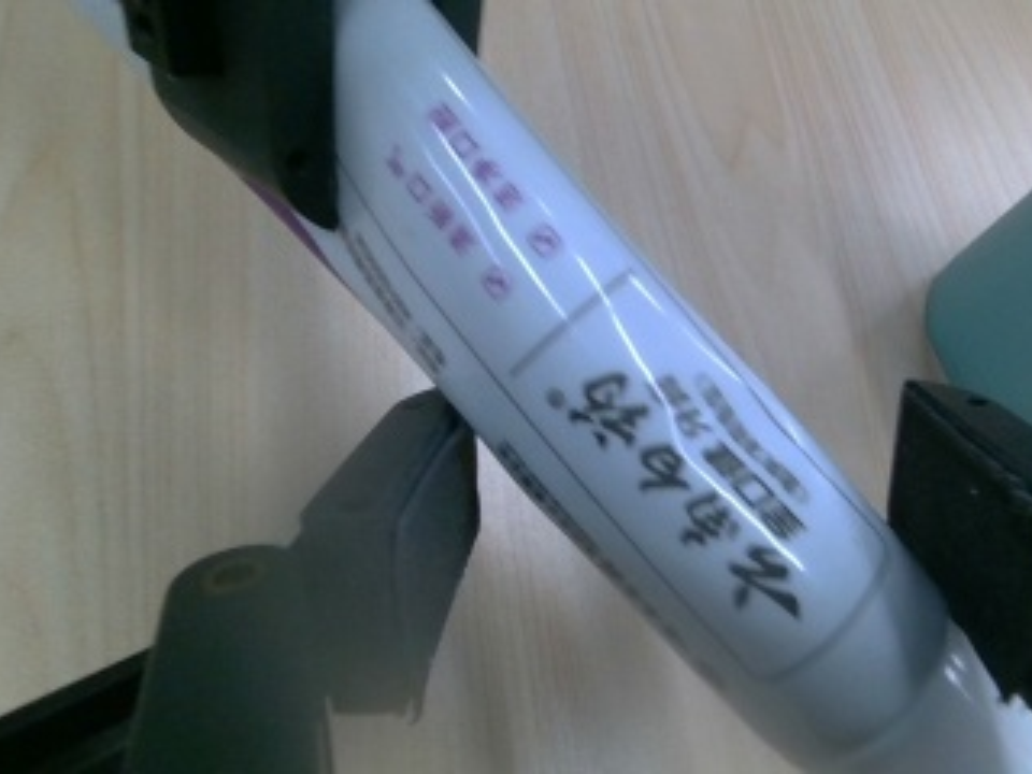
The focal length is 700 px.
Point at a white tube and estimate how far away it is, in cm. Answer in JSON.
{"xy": [649, 443], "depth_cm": 7.8}
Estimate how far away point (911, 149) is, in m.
0.247
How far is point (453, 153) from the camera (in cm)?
7.8
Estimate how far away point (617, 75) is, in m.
0.209
